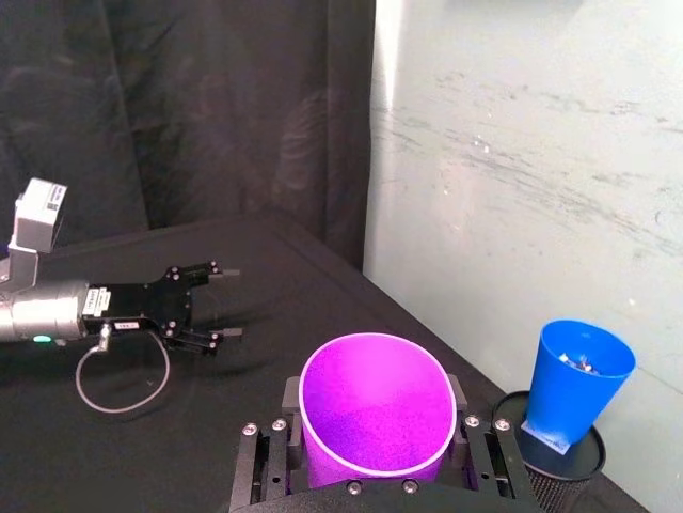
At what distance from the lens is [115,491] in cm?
37.0

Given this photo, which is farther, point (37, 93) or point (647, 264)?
point (37, 93)

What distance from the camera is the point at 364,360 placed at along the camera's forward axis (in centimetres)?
16.4

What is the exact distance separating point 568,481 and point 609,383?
0.079 meters

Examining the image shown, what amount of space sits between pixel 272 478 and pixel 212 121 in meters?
0.800

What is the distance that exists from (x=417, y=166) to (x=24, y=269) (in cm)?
77.8

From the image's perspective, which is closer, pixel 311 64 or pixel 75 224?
pixel 75 224

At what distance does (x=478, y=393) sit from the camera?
49.0 cm

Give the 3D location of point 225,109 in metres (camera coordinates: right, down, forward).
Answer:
(-0.223, -0.286, 0.813)

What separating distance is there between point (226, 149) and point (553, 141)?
0.600 m

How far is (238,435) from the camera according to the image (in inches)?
16.80

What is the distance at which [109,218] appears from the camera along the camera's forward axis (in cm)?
77.1

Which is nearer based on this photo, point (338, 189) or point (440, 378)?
point (440, 378)

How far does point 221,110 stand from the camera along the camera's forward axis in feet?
2.662

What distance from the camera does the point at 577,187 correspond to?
63.4 cm

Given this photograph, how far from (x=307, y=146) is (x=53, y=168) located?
1.538 ft

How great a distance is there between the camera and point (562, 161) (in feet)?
2.118

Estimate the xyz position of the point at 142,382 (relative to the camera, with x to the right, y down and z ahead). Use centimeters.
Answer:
(-22.8, 14.3, 48.0)

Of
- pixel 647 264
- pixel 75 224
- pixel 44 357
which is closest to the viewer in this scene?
pixel 44 357

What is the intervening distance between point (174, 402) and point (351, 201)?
2.148 ft

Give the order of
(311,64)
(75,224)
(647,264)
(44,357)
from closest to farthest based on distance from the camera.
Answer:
(44,357) → (647,264) → (75,224) → (311,64)

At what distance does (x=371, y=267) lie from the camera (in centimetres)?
121.6

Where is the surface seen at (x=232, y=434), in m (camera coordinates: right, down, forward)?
(-0.111, 0.181, 0.428)
